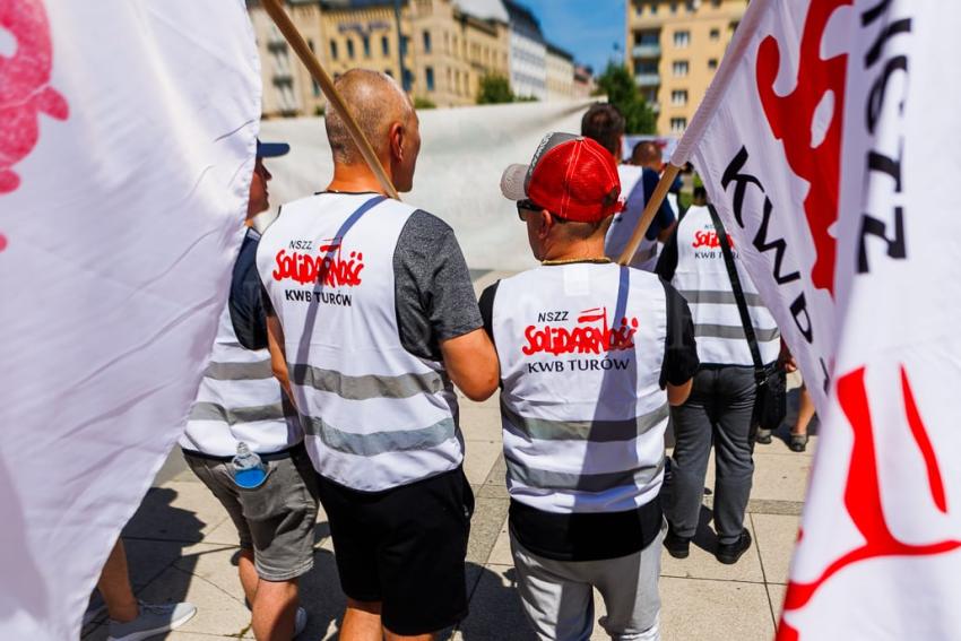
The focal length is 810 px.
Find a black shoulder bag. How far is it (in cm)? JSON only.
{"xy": [762, 372], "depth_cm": 252.5}
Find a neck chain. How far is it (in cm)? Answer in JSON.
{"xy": [577, 260], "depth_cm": 176.5}
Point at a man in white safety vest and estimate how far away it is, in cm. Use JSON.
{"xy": [715, 388], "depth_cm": 269.4}
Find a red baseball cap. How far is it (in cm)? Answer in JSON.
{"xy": [566, 179], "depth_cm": 172.1}
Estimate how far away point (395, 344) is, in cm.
174.8
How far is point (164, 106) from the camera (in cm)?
128.3
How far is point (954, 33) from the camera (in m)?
1.157
